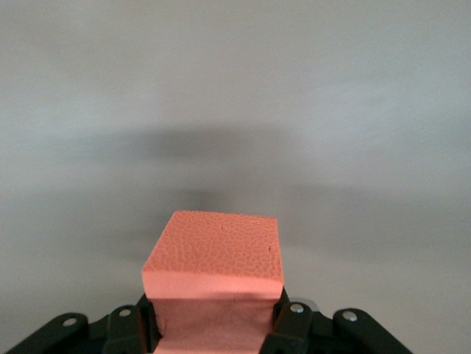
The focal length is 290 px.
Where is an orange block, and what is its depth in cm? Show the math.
Pixel: (213, 271)
Edges: (143, 282), (282, 282)
Size in the image = 282 - 143 = 139 px
Physical size ≈ 6.0 cm
Distance = focal length · physical size / size in the image = 290 · 6.0 / 139 = 12.5 cm
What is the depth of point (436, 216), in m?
0.263
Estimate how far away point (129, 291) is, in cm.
32.0
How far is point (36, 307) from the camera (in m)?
0.342
